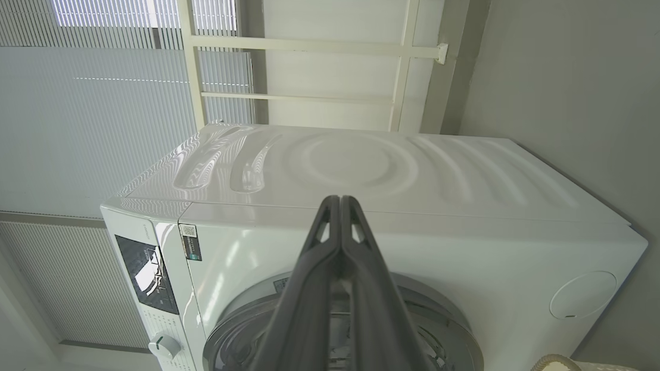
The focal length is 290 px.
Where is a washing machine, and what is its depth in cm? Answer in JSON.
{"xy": [510, 253], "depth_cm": 37.9}
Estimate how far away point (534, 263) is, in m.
0.384
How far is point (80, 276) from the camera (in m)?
1.540
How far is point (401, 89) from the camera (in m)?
1.044
